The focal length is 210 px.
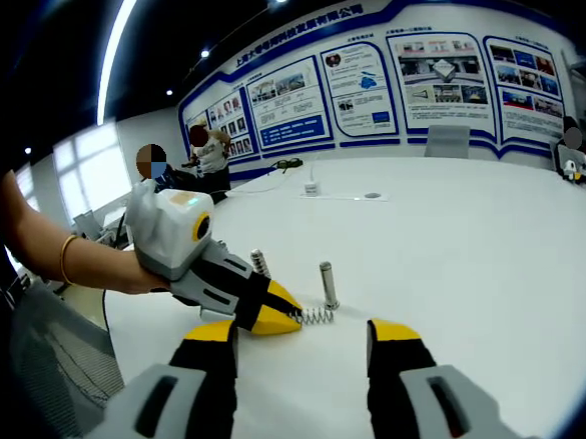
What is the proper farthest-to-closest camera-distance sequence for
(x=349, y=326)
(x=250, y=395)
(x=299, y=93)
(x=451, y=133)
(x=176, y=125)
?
(x=176, y=125) → (x=299, y=93) → (x=451, y=133) → (x=349, y=326) → (x=250, y=395)

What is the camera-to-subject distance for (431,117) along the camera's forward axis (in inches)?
60.22

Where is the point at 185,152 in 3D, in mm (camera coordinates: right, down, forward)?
(-2558, -1594, 4371)

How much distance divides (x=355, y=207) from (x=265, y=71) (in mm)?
2778

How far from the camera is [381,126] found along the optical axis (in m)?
1.897

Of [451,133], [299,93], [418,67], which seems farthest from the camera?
[299,93]

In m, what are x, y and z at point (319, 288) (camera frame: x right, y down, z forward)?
(0.032, 0.085, 0.249)

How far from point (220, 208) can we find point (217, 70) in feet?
11.204

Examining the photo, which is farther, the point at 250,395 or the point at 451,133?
the point at 451,133

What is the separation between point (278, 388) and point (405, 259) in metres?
0.223

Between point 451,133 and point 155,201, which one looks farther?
point 451,133

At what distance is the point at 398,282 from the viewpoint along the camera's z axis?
22.0 cm

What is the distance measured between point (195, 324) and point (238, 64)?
3.462 m

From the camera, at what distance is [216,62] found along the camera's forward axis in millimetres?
2690

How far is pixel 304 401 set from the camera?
0.396ft

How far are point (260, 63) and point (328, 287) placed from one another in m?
3.106

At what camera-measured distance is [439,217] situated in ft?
1.072

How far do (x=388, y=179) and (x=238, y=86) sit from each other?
3.076 metres

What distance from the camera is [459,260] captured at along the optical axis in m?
0.214

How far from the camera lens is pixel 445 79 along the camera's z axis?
1.237 meters

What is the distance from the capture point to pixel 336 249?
0.322 metres

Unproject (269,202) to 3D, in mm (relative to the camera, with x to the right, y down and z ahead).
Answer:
(-70, -52, 638)
